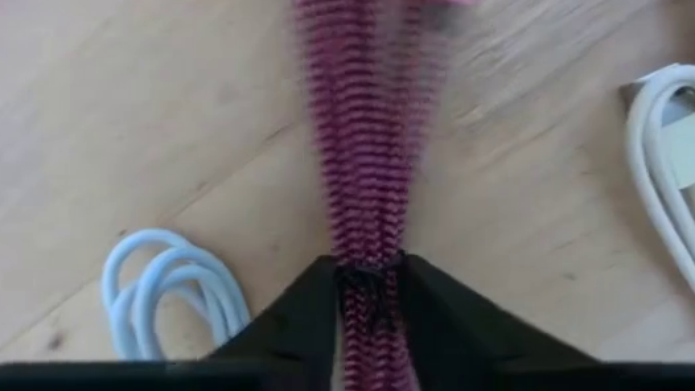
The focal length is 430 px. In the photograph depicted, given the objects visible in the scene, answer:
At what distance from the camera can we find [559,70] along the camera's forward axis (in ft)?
0.312

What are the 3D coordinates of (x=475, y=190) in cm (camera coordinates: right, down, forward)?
(2.9, -0.1, 9.8)

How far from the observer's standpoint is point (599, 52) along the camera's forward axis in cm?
9.5

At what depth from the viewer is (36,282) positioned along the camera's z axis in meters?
0.098

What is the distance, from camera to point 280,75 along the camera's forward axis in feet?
0.304

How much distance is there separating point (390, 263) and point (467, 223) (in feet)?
0.066

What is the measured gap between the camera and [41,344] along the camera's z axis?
0.329ft

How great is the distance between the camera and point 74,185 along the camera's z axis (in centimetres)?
9.5

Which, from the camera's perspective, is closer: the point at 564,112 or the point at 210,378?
the point at 210,378

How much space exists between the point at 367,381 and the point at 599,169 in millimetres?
71

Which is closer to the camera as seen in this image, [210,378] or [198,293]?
[210,378]

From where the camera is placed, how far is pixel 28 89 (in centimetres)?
9.1

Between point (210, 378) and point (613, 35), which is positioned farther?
point (613, 35)

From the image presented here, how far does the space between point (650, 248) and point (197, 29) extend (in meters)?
0.114

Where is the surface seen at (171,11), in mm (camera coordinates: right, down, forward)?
(-38, -40, 90)

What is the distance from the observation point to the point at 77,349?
0.331ft
